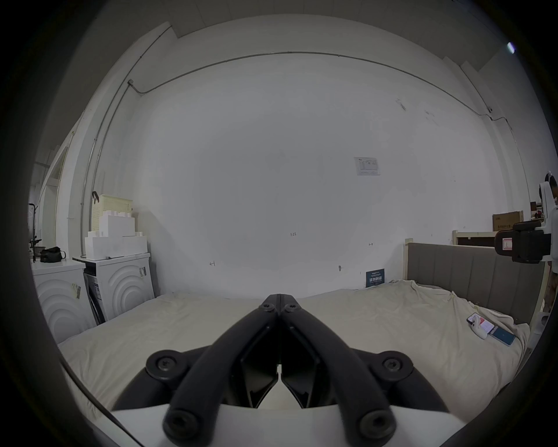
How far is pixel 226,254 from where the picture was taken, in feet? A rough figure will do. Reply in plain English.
The depth at pixel 226,254 is 4 feet.

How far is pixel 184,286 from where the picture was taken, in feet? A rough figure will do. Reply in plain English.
The depth at pixel 184,286 is 4 feet.

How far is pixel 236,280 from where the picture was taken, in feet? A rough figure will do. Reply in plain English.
The depth at pixel 236,280 is 4 feet.

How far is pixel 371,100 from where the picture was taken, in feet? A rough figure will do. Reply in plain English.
The depth at pixel 371,100 is 4 feet.

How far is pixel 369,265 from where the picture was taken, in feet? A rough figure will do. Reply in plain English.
The depth at pixel 369,265 is 4 feet.

